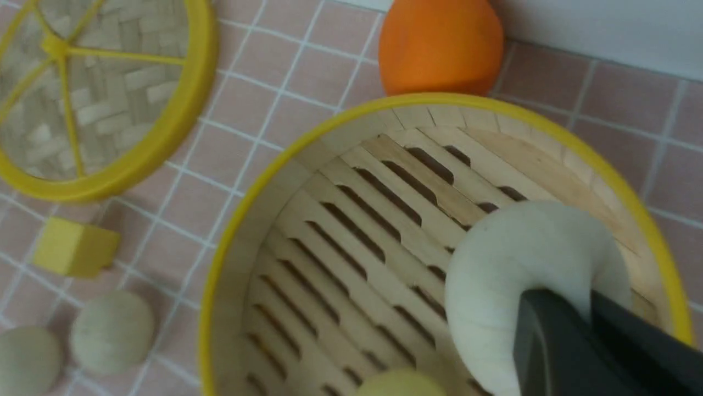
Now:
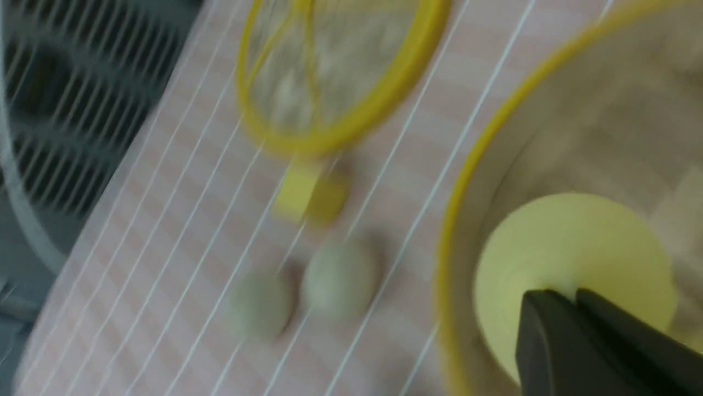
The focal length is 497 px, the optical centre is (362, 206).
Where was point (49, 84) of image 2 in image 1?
out of view
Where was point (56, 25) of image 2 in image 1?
out of view
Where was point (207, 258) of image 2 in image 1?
out of view
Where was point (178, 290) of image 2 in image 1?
out of view
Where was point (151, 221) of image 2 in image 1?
out of view
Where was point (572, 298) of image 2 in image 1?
on the gripper
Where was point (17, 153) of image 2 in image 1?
out of view
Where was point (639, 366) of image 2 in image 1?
on the gripper
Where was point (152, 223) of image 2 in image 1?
out of view
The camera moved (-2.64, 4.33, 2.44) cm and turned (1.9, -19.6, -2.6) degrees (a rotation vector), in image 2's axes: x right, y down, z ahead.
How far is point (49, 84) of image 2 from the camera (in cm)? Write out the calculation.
Same point in image 1: out of view, so can't triangulate
Estimated depth: about 64.0 cm
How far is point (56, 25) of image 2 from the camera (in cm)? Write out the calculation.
Same point in image 1: out of view, so can't triangulate
Estimated depth: about 61.2 cm
